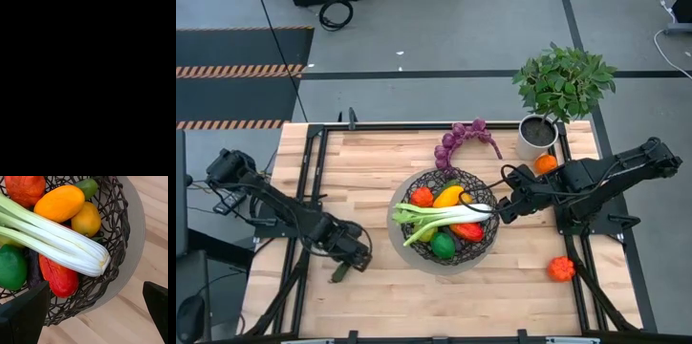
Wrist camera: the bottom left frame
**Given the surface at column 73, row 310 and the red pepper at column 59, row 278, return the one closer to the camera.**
Closer: the surface at column 73, row 310

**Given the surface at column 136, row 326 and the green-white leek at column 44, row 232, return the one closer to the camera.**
Closer: the green-white leek at column 44, row 232

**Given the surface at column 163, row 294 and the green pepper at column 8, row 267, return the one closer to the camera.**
Closer: the surface at column 163, row 294

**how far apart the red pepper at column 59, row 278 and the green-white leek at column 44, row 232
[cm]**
My estimate is 7.9 centimetres.

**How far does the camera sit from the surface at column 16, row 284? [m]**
The camera is 0.281 metres from the surface at column 16, row 284.

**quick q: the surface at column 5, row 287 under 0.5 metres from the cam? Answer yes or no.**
yes

